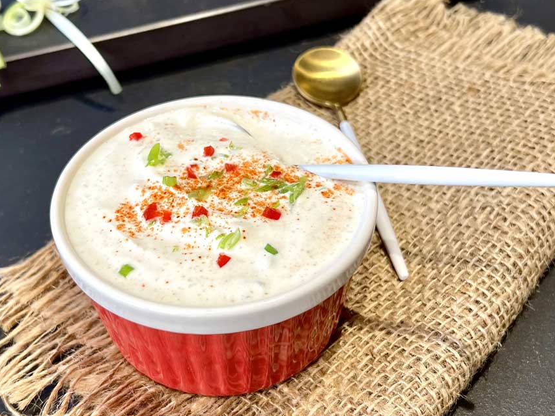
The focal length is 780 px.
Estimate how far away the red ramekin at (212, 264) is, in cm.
21.0
